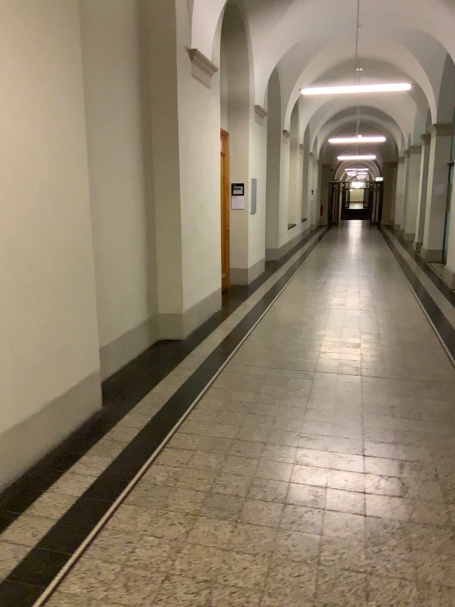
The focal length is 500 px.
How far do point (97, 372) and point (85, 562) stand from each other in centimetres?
174

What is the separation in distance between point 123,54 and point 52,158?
1.88m

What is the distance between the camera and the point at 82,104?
3.29 metres

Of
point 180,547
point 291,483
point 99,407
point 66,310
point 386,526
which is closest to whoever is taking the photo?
point 180,547

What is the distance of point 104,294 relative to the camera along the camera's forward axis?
4223 millimetres

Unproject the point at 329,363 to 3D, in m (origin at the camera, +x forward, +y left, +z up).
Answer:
(4.66, -0.95, -0.61)

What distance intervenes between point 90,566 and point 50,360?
4.29ft

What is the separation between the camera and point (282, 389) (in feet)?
13.4

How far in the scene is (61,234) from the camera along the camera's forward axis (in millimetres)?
3125

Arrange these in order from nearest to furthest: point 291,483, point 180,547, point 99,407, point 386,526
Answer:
1. point 180,547
2. point 386,526
3. point 291,483
4. point 99,407

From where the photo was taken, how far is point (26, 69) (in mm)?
2711

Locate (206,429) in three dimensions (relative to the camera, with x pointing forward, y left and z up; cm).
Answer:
(339, 14, -89)

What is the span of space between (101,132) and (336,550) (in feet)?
11.3

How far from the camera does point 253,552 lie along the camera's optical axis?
2217mm

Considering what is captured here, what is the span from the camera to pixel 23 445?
282 centimetres

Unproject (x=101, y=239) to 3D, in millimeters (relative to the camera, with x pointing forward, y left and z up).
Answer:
(4113, 1018, 468)

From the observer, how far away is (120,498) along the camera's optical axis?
2613 mm

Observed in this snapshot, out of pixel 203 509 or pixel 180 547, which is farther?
pixel 203 509

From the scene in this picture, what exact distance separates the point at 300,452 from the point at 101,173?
8.70 feet

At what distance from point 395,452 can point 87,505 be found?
5.91ft

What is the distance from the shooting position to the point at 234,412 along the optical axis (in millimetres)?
3641

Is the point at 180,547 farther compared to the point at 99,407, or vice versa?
the point at 99,407
